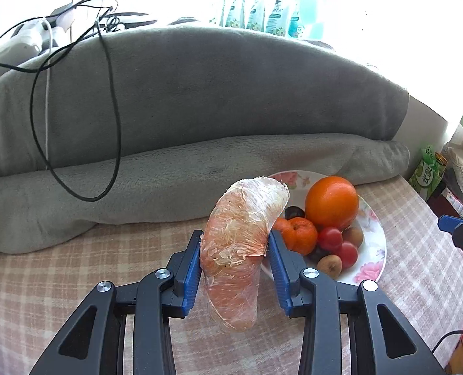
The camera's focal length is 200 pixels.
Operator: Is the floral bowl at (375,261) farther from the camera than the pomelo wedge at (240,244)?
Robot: Yes.
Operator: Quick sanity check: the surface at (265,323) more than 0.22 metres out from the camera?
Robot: No.
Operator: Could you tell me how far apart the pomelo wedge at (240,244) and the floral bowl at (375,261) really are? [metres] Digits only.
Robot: 0.177
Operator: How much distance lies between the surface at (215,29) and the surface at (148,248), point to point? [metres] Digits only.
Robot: 0.232
